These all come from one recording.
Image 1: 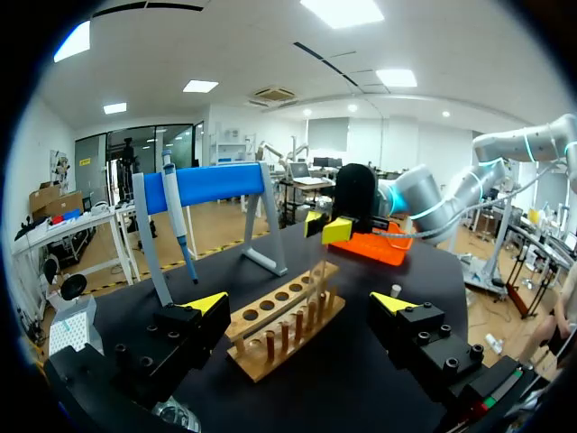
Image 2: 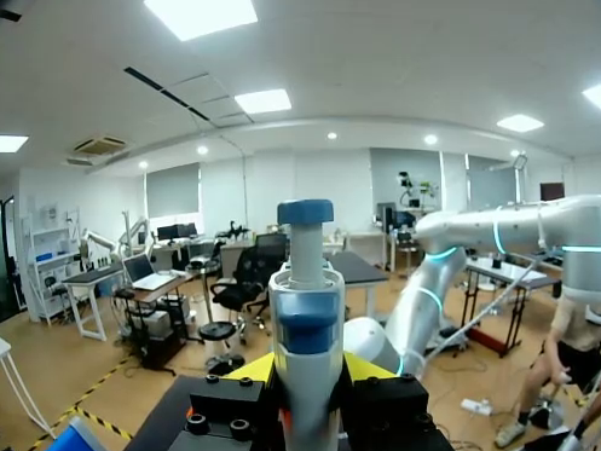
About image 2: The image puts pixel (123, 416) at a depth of 1.1 metres.
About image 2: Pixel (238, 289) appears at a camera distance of 2.3 metres.
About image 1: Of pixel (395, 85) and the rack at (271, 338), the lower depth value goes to the rack at (271, 338).
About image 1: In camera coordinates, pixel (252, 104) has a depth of 4.2 metres.
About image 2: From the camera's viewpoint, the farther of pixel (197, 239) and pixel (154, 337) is pixel (197, 239).
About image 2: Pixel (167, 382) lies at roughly 1.6 metres from the camera.
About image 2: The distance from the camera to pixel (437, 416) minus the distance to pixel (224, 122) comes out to -2.4 metres.
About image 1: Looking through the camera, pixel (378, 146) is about 4.8 metres away.
